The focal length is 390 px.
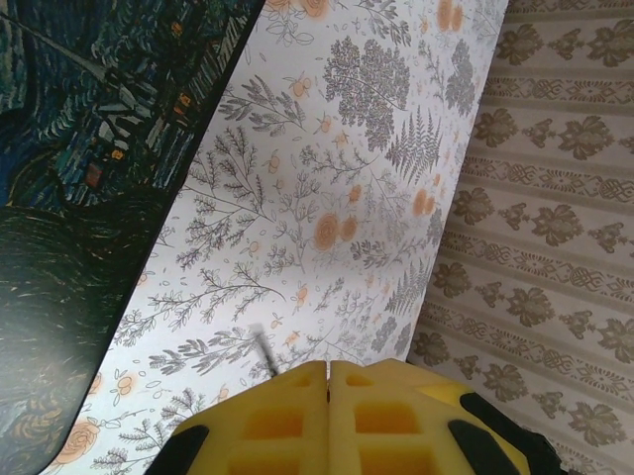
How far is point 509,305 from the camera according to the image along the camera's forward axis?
0.66 meters

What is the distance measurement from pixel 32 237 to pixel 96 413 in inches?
7.05

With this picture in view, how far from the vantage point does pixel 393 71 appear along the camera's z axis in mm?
404

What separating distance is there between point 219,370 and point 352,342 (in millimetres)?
224

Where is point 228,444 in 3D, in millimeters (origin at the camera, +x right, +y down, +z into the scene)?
(-14, 32, 59)

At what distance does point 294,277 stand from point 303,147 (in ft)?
0.40

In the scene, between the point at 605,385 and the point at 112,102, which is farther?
the point at 605,385

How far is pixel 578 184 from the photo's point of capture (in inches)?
23.63

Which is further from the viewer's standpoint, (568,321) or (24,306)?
(568,321)

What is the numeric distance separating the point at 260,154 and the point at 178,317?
0.433 ft

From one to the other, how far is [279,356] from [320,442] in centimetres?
33.6

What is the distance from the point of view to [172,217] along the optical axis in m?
0.25

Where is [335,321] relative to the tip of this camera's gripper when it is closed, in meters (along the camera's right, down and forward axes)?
(0.016, 0.063, 0.358)

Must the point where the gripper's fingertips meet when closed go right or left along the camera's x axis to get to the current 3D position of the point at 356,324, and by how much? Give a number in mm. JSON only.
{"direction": "right", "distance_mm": 44}

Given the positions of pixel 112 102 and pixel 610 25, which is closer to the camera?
pixel 112 102

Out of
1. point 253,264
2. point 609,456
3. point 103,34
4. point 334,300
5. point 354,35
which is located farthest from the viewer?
point 609,456

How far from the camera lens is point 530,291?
2.090 feet

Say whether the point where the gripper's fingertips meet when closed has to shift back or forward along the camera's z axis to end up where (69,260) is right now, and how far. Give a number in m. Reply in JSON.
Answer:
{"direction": "forward", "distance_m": 0.030}

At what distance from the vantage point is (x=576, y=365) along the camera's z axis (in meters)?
0.60

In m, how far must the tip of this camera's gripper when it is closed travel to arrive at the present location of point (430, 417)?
0.03

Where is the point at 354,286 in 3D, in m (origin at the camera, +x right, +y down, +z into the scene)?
(0.041, 0.058, 0.467)

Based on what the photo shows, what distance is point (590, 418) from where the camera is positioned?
58.4cm

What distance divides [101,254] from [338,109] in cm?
26.5

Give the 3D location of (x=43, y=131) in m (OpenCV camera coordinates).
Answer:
(-0.079, -0.030, 0.109)

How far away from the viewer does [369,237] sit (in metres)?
0.46

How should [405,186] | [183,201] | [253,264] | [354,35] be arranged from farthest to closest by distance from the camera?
[405,186]
[354,35]
[253,264]
[183,201]

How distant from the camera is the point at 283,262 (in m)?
0.35
